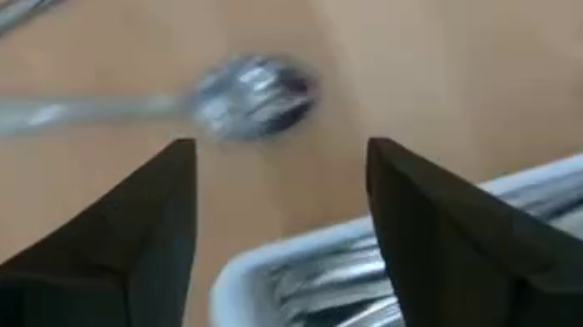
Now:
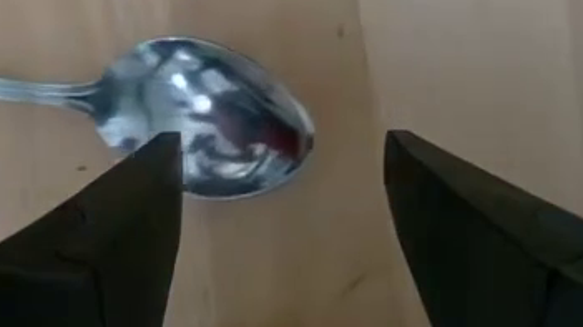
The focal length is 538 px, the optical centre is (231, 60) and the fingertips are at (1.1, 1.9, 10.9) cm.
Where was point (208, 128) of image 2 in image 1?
[263, 98]
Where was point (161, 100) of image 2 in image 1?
[232, 87]
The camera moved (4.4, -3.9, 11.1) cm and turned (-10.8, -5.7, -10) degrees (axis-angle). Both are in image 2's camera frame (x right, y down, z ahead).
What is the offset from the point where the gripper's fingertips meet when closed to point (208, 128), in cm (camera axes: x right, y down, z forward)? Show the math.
Same point in image 1: (263, 98)
Lens distortion: small
Without the rotation = (263, 98) rotated by (10.8, 5.7, 10) degrees = (319, 6)
Parallax in y = 6 - 128 = -122 px
Pixels from centre = 6 - 60 = -54 px
Depth = (focal length * move down - pixels from centre * move ahead) / parallax = (538 * (-3.9) - (-54) * 11.1) / (-122) = (-2098.2 - (-599.4)) / (-122) = -1498.8 / (-122) = 12.3 cm
Right of the camera = (x - centre x) * depth / focal length = (208 - 231) * 12.3 / 538 = -0.5 cm
Down from the camera = (y - centre y) * depth / focal length = (128 - 60) * 12.3 / 538 = 1.6 cm
From the fingertips = (right, down, depth) - fingertips = (-0.5, 1.6, 12.3) - (1.1, 1.9, 10.9) = (-1.6, -0.3, 1.4) cm
Would closing now pinch that exact spot? maybe
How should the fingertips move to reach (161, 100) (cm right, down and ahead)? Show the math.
Same point in image 1: (232, 87)
Lens distortion: small
Without the rotation = (232, 87) rotated by (10.8, 5.7, 10) degrees = (290, -10)
Parallax in x = 290 - 161 = 129 px
Pixels from centre = 290 - 231 = 59 px
Depth = (focal length * move right - pixels from centre * move ahead) / parallax = (538 * 4.4 - 59 * 11.1) / 129 = (2367.2 - 654.9) / 129 = 1712.3 / 129 = 13.3 cm
Right of the camera = (x - centre x) * depth / focal length = (161 - 231) * 13.3 / 538 = -1.7 cm
Down from the camera = (y - centre y) * depth / focal length = (100 - 60) * 13.3 / 538 = 1.0 cm
From the fingertips = (right, down, depth) - fingertips = (-1.7, 1.0, 13.3) - (1.1, 1.9, 10.9) = (-2.8, -0.9, 2.4) cm
Would closing now pinch that exact spot? no
